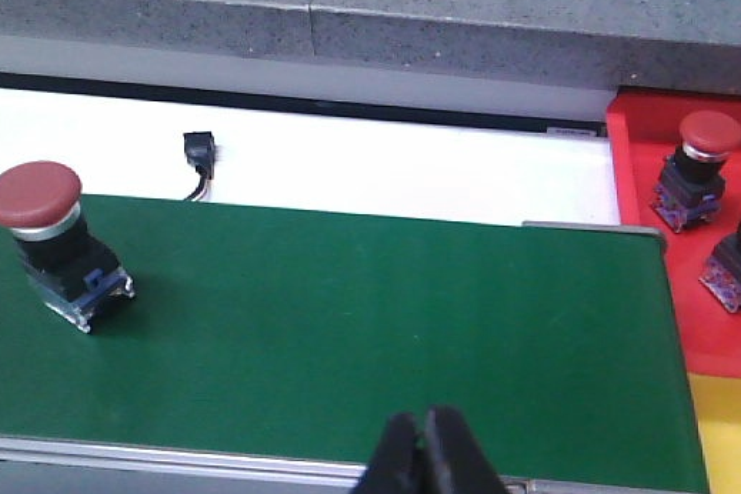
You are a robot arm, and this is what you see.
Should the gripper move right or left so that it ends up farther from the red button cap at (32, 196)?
Right.
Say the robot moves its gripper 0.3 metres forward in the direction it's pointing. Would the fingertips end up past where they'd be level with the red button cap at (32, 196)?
Yes.
